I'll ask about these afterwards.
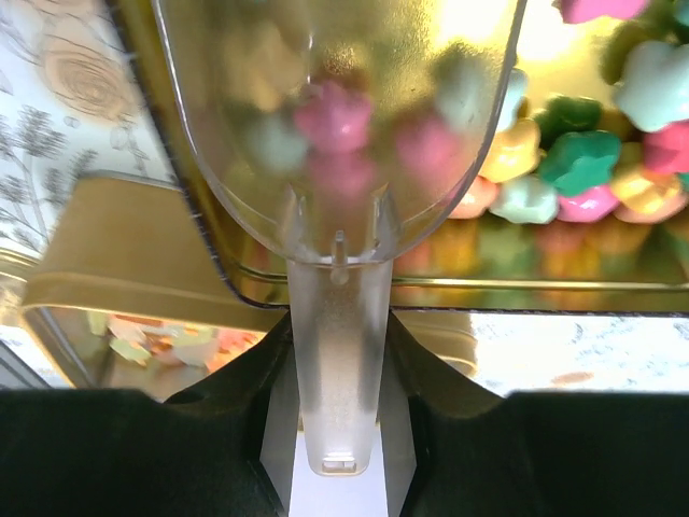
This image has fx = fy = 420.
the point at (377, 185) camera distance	8.4 cm.
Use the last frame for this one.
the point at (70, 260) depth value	13.4 cm.
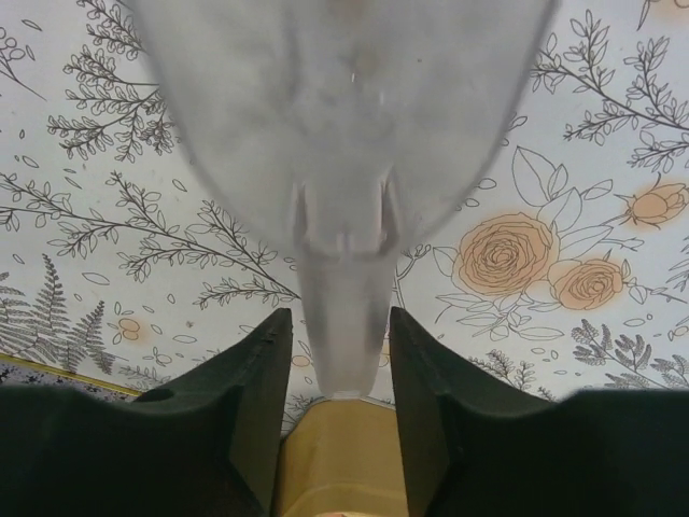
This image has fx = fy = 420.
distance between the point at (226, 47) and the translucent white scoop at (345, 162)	4.9 cm.
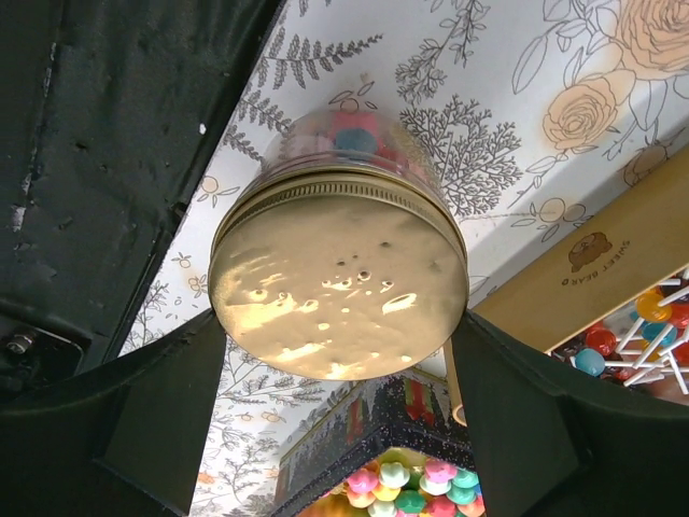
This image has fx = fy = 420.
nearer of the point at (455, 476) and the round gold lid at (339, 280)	The round gold lid at (339, 280).
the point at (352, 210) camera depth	11.6 cm.
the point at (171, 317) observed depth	25.0 cm.
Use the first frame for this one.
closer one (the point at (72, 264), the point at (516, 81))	The point at (516, 81).
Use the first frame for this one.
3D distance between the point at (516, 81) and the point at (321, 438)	11.3 cm.
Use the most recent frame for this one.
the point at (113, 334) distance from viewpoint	26.8 cm.
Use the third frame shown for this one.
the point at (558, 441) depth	7.5 cm.
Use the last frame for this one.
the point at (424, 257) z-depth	12.5 cm.
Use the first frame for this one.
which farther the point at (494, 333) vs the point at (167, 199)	The point at (494, 333).
